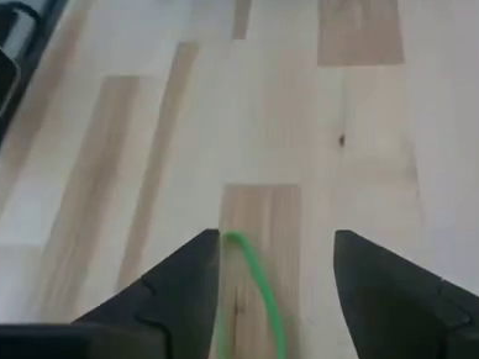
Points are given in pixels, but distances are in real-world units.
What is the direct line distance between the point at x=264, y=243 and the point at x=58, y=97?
The distance is about 16.3 centimeters.
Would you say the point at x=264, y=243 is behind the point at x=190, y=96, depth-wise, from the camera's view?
no
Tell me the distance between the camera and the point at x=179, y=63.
Somewhere near 24.6 centimeters.
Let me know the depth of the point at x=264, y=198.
Its depth is about 19.3 centimeters.
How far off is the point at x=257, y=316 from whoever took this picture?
Roughly 17.0 centimeters from the viewpoint.
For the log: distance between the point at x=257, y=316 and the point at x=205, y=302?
Straight line: 9.1 centimeters.
